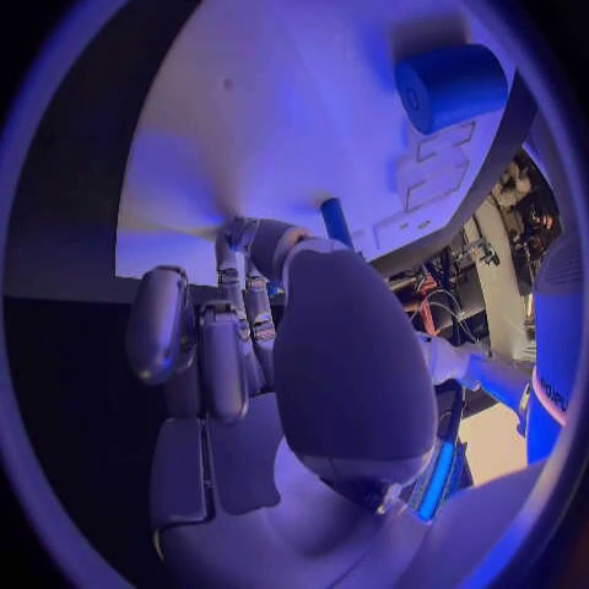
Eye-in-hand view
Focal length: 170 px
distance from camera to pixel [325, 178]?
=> 10.2 cm
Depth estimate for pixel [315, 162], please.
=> 8.8 cm
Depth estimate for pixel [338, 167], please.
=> 9.4 cm
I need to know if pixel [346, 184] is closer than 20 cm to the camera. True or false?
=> True
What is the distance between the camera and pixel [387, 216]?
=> 16.7 cm
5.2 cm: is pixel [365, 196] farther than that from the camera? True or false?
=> True
